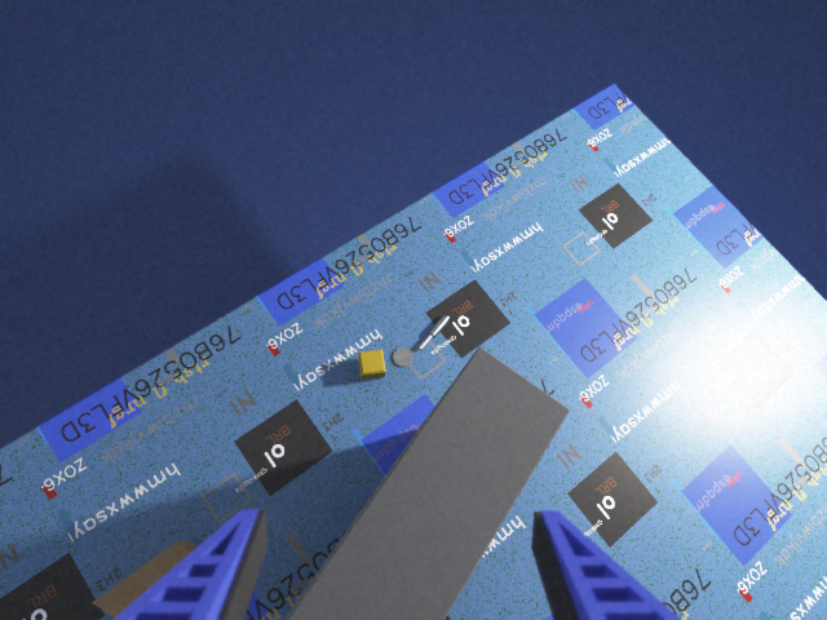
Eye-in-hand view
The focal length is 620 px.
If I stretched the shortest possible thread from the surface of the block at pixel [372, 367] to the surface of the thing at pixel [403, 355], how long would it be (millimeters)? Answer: 11 millimetres.
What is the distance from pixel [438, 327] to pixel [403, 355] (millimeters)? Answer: 42 millimetres.
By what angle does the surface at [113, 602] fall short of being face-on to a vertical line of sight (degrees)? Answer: 60°.
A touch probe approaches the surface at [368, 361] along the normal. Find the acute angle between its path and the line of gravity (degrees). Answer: 1°.
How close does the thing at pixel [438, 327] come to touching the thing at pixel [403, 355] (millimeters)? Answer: 7 millimetres.
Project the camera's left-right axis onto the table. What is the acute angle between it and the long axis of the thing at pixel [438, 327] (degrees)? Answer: 51°.
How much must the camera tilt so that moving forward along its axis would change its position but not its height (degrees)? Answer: 67°.
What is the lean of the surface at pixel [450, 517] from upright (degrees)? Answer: 90°.
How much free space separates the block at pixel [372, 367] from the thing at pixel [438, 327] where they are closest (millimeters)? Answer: 35 millimetres.
